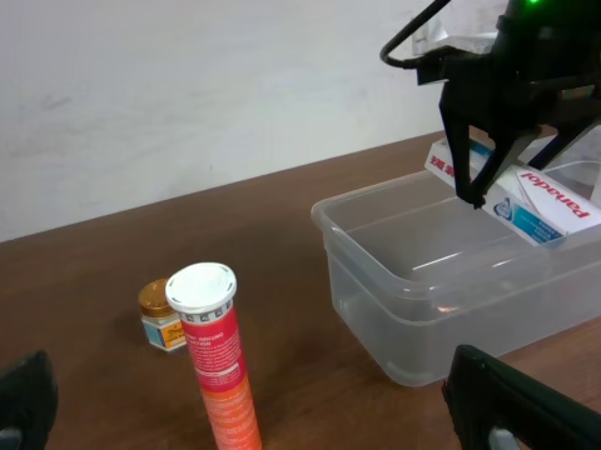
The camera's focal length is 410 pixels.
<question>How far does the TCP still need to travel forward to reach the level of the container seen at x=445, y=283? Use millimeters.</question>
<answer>Around 130 mm to go.</answer>
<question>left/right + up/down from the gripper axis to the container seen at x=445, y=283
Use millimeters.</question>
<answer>The gripper should go 113 mm to the right and 64 mm down.</answer>
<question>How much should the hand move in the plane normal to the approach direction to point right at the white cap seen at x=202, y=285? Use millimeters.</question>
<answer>In the tool frame, pointing the fingers straight at the white cap seen at x=202, y=285 calls for a shift of 23 mm to the left and 33 mm down.</answer>
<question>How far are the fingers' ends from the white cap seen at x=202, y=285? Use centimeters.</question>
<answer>approx 9.2 cm</answer>
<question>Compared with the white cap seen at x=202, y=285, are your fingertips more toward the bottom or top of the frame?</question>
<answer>The fingertips are nearer the bottom of the frame than the white cap seen at x=202, y=285.</answer>
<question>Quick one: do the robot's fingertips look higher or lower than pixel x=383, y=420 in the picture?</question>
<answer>The robot's fingertips are higher in the picture.</answer>
